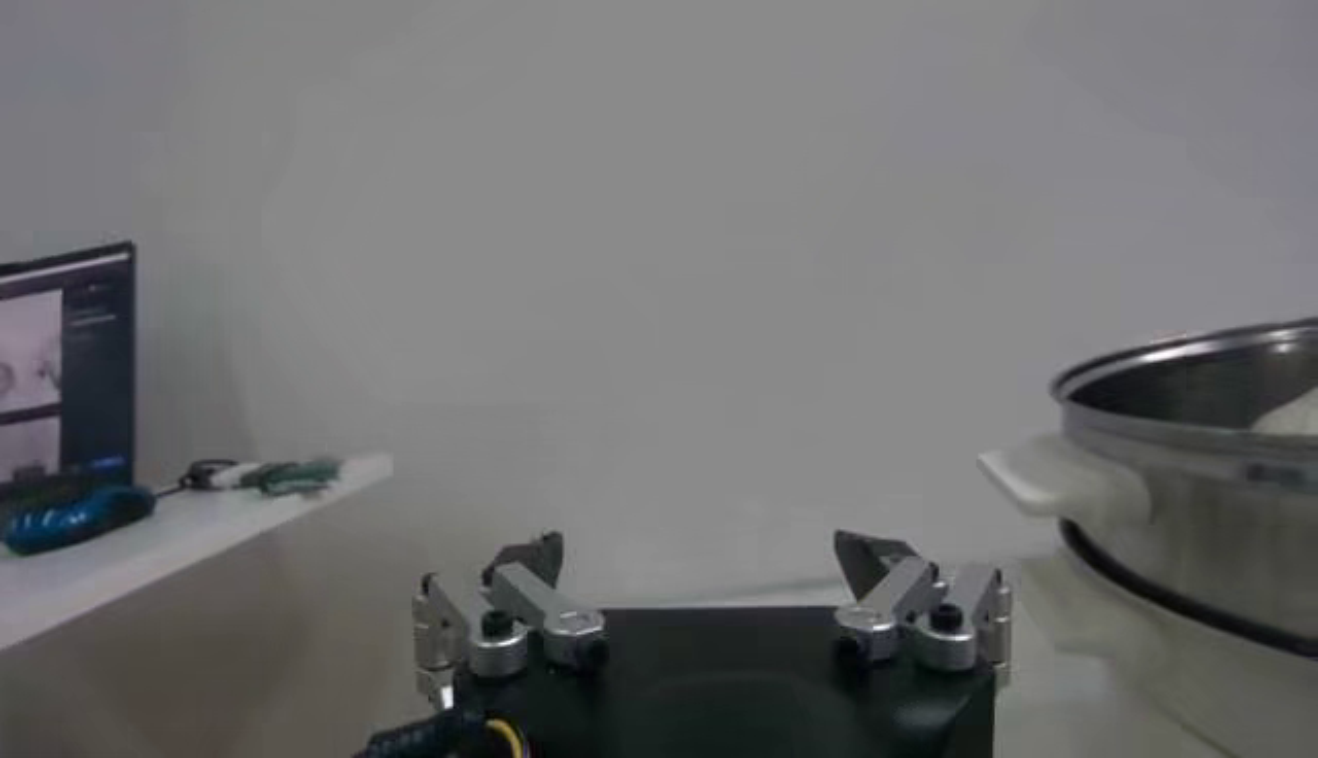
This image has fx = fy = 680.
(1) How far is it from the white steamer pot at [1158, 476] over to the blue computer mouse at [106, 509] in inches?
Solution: 23.4 inches
